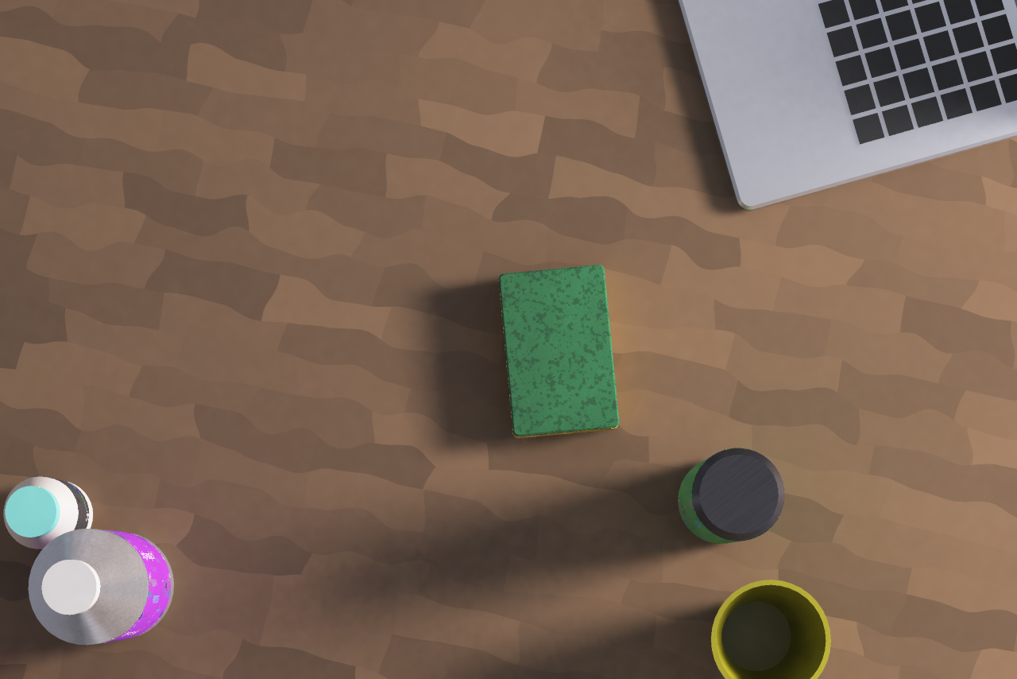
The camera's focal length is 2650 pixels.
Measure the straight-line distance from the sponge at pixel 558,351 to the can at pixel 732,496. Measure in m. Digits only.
0.17
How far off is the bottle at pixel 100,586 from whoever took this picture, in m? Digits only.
1.46
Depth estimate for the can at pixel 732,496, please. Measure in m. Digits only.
1.51
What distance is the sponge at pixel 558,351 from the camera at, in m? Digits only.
1.62
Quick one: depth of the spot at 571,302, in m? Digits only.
1.62
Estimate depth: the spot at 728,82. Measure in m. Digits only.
1.65
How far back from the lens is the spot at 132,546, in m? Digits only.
1.52
